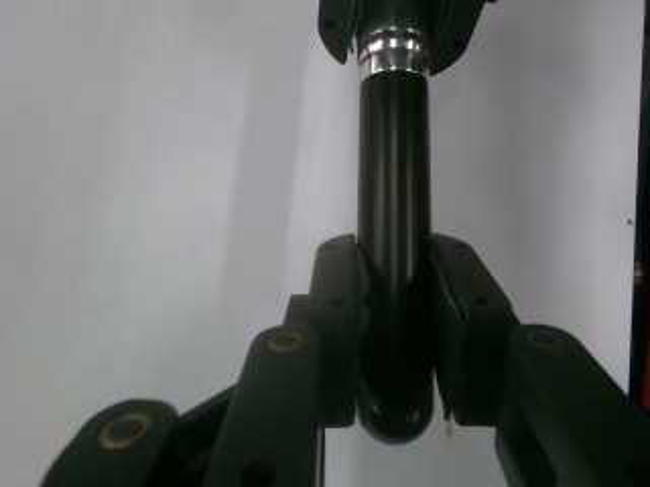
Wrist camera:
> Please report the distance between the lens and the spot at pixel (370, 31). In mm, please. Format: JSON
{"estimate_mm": 90}
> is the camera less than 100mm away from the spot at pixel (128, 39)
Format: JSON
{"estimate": false}
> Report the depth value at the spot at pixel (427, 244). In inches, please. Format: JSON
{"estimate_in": 3.6}
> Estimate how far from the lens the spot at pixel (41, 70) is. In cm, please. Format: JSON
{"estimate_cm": 15.5}
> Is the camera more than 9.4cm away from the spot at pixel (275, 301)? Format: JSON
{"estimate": true}
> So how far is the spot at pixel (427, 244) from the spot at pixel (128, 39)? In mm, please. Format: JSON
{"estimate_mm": 135}
